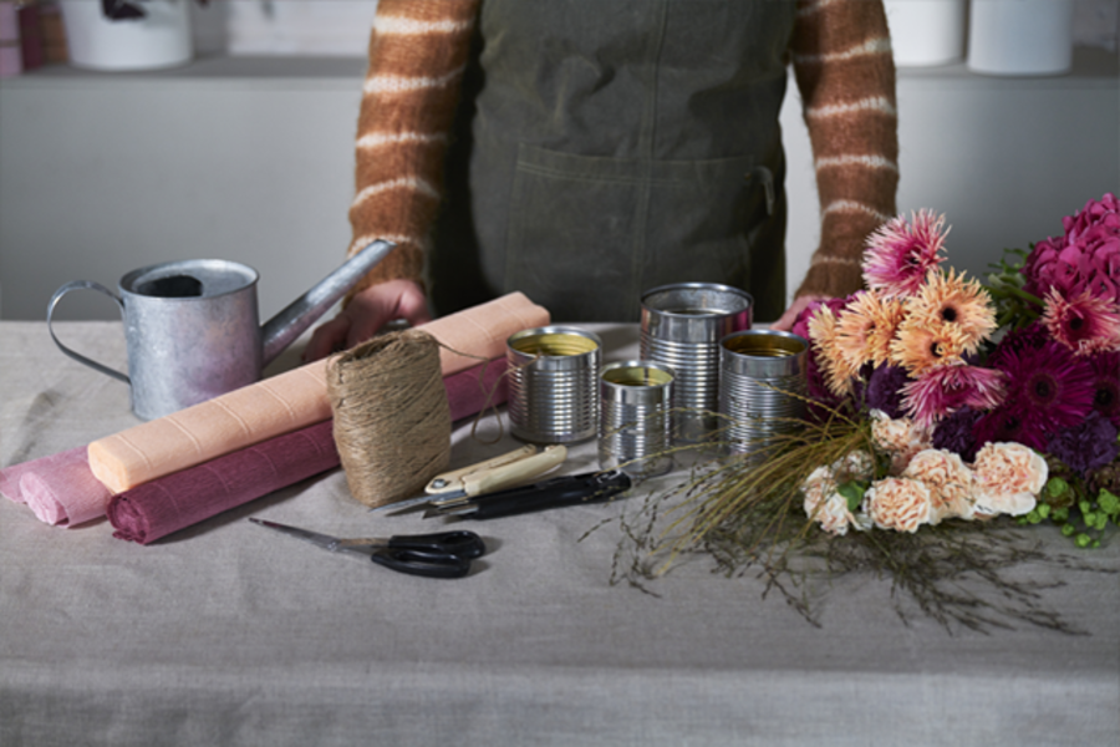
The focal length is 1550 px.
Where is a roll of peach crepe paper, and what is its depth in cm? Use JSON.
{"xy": [286, 401], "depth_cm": 129.6}
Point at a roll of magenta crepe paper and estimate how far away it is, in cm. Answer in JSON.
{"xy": [266, 467], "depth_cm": 124.1}
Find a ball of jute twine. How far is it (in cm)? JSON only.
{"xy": [390, 416], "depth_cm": 120.4}
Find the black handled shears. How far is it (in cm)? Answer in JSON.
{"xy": [401, 550], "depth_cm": 114.9}
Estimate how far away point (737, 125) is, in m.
1.760
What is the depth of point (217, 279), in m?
1.400
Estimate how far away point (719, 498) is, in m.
1.181
